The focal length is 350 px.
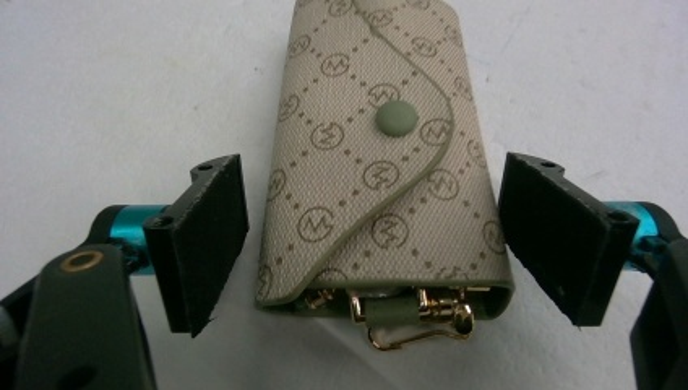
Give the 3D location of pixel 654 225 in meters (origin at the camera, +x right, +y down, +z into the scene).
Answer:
(0.065, 0.006, 0.073)

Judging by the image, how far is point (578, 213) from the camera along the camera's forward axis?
0.071 m

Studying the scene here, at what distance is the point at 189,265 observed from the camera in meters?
0.069

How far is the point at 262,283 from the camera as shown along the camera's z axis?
77mm

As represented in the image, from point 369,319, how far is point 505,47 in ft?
0.402

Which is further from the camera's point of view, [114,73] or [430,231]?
[114,73]

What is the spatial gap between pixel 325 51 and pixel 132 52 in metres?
0.083

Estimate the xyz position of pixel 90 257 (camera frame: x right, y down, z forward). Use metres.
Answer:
(-0.044, 0.011, 0.061)

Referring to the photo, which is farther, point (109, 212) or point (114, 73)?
point (114, 73)

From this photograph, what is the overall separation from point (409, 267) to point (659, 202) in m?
0.095

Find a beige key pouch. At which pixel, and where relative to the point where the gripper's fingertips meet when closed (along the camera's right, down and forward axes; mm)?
[382, 171], offset (0, -12, -32)

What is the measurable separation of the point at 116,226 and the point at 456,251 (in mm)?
74

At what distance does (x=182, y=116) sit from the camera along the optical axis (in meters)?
0.121

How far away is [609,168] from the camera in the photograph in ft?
0.385

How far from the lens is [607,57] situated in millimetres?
141

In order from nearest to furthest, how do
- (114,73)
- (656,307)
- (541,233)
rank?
(656,307) < (541,233) < (114,73)

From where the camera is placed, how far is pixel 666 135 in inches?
4.85

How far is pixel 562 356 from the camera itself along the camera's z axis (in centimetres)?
9.4
